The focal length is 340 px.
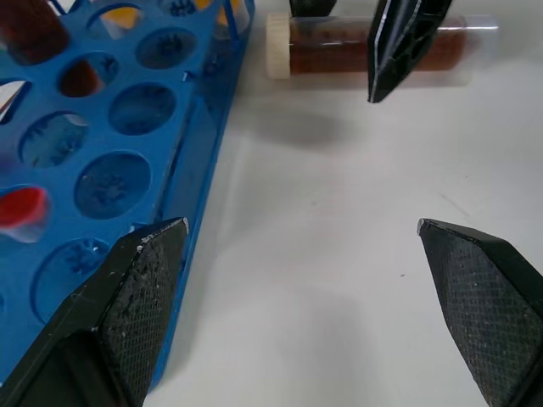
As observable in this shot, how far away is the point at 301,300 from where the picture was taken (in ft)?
0.468

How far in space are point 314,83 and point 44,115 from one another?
0.138 m

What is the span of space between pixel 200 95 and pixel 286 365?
0.121 meters

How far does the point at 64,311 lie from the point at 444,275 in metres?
0.087

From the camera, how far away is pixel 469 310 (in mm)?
77

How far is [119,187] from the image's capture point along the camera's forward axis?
0.135 m

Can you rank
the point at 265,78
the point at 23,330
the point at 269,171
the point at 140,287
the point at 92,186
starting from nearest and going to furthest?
1. the point at 140,287
2. the point at 23,330
3. the point at 92,186
4. the point at 269,171
5. the point at 265,78

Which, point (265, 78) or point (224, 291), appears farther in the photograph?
point (265, 78)

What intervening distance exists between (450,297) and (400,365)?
57 mm

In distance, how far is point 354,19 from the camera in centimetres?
17.8

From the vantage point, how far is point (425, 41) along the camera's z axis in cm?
12.7

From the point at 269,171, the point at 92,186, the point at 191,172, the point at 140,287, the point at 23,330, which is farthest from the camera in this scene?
the point at 269,171

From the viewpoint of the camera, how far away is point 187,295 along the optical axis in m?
0.149

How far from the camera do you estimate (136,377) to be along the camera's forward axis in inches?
2.60

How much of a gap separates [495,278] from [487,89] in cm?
16.2

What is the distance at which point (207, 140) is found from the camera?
16.6 centimetres

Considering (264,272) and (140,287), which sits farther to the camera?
(264,272)

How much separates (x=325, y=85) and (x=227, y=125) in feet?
0.204

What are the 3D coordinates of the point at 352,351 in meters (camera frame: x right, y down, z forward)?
(0.032, 0.058, 0.132)

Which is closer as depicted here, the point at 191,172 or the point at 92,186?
the point at 92,186

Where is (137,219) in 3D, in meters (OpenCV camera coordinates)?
(-0.046, 0.005, 0.115)

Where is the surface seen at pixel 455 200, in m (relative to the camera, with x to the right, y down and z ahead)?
(0.086, -0.002, 0.157)

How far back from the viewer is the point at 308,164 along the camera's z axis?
0.174 metres
